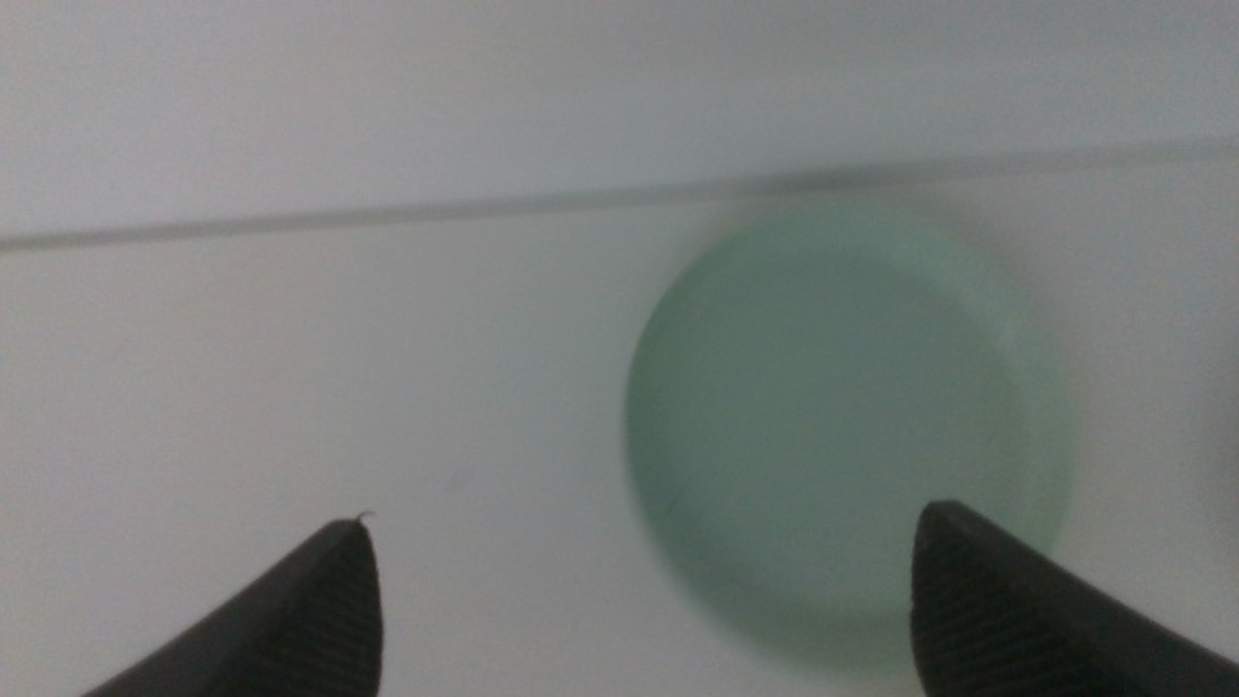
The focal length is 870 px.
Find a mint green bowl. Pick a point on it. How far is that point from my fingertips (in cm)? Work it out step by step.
Where the fingertips would meet: at (656, 563), depth ~ 11.9 cm
Mint green bowl: at (845, 386), depth ~ 37.9 cm
Forward = object depth - fingertip depth = 37.9 - 11.9 = 26.0 cm
Right of the fingertips ~ 9.0 cm
Down from the fingertips ~ -1.4 cm
Straight-line distance = sqrt(forward**2 + right**2 + down**2) = sqrt(26.0**2 + 9.0**2 + (-1.4)**2) = 27.5 cm
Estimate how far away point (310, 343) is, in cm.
38.2
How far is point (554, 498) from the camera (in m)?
0.37
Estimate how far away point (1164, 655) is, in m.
0.08
